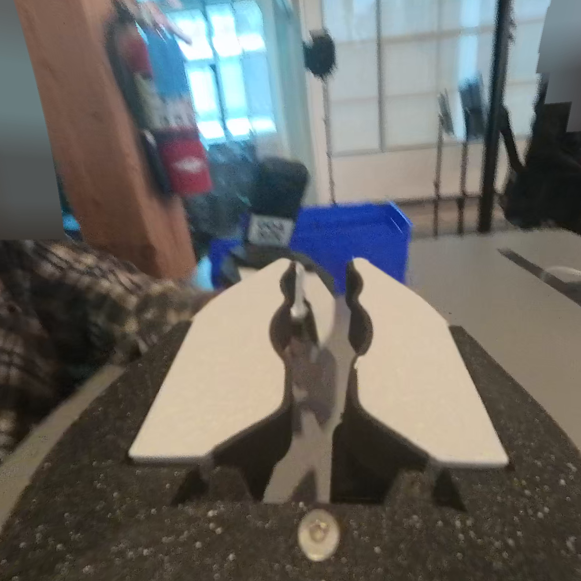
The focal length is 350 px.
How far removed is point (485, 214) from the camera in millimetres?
1230

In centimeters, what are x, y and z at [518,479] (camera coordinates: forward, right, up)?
(5.7, 3.9, -3.2)

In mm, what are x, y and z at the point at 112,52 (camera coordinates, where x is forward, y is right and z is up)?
(687, -323, 440)

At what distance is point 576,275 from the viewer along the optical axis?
1.599ft

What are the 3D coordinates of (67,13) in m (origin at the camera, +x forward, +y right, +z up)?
(0.665, -0.390, 0.489)

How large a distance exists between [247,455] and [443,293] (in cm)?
47.8

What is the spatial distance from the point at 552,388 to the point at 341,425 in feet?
0.61

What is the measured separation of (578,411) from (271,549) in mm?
325

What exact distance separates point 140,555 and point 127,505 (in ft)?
0.04

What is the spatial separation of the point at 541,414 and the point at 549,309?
0.44 m

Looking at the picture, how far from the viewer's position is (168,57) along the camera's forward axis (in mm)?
709

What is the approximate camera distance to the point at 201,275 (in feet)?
2.25

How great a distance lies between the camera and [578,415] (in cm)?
26.1

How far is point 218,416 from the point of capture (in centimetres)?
7.1

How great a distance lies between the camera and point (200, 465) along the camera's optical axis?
0.208ft

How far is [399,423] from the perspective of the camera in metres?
0.07

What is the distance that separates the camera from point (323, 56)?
3.09 m
